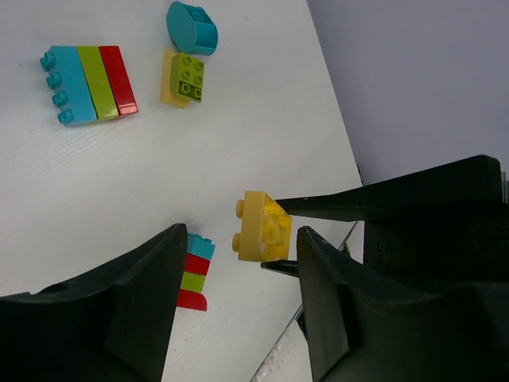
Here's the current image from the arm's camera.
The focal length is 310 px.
Q: If the green brick near column 186, row 79 should be pushed away from the blue brick near column 66, row 79, do the fingers go on its right or left side in the camera image?
A: Left
Q: To reach the blue brick near column 66, row 79 from the image centre, should the gripper move away from or towards the image's left edge?
A: Towards
